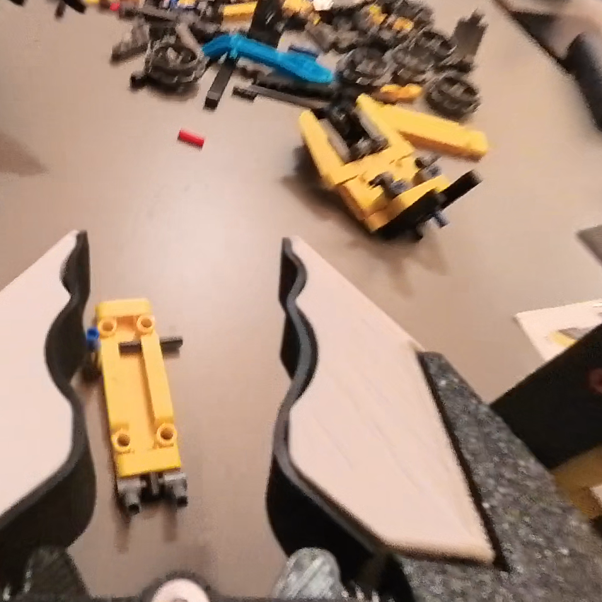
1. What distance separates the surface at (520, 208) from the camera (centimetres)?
~35.8 centimetres
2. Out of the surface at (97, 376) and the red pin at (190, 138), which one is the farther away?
the red pin at (190, 138)
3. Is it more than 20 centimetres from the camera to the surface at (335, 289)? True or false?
false
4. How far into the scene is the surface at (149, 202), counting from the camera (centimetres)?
~25.4 centimetres
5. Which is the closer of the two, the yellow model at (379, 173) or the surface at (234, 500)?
the surface at (234, 500)
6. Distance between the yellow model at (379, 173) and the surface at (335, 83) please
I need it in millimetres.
~118 millimetres
